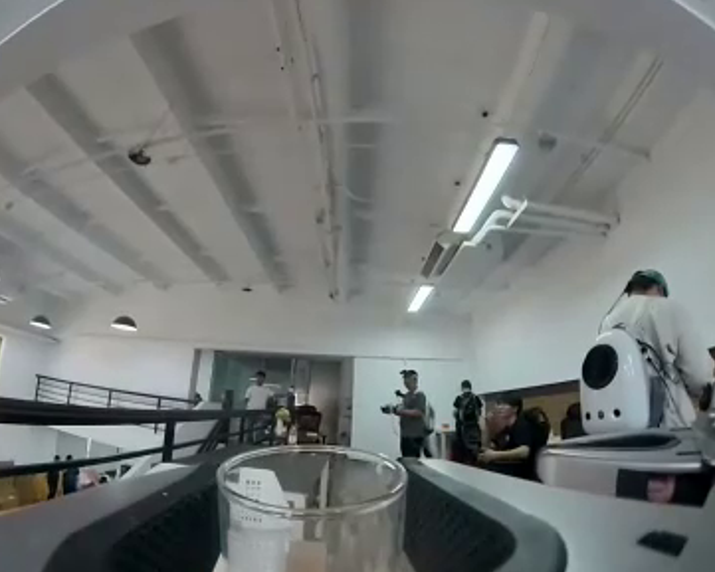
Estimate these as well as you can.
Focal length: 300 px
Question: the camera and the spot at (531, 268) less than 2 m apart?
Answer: no

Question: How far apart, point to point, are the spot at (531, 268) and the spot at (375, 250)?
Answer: 2.41 m

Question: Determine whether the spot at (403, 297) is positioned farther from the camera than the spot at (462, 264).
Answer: yes

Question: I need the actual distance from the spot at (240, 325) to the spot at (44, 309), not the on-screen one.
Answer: 5.59 m

